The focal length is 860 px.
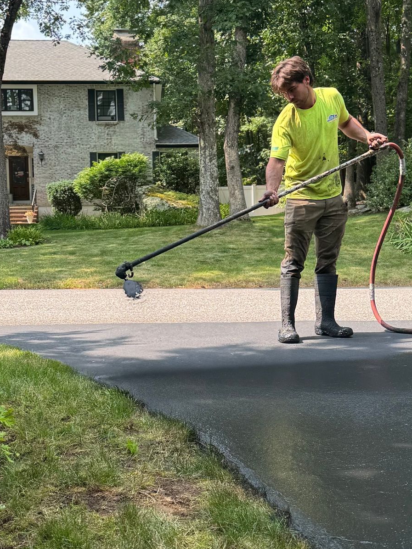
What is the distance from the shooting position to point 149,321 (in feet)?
28.8

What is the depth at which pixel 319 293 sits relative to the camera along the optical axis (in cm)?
760

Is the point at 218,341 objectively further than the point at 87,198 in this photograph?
No

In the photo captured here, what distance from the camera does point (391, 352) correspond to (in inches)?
269

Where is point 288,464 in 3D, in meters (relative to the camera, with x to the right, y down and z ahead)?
(0.39, 0.90, 4.09)

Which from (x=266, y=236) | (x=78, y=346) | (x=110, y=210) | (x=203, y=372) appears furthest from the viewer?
(x=110, y=210)

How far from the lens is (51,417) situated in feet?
15.8

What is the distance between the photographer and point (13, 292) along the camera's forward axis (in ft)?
37.5

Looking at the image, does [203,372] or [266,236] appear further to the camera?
[266,236]

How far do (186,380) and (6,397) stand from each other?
1.29 meters

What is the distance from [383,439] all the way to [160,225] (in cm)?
1977

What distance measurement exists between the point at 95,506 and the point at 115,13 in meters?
17.8

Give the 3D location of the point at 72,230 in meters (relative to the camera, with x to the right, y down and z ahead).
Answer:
(-3.79, -1.25, 24.73)

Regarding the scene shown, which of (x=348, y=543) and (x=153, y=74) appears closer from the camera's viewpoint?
(x=348, y=543)

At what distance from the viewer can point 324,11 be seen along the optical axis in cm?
2734

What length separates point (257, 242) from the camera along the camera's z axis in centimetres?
1699

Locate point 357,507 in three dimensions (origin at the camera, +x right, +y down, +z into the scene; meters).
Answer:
(0.61, 0.95, 3.50)

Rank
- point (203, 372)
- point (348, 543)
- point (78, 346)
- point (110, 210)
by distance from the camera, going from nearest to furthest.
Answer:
point (348, 543) → point (203, 372) → point (78, 346) → point (110, 210)

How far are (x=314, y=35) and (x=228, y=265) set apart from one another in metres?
16.2

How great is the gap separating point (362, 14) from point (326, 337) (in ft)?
73.1

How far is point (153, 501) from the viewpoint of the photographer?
11.7 ft

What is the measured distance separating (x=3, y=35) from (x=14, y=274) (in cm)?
1415

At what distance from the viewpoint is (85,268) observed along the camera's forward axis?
1381 centimetres
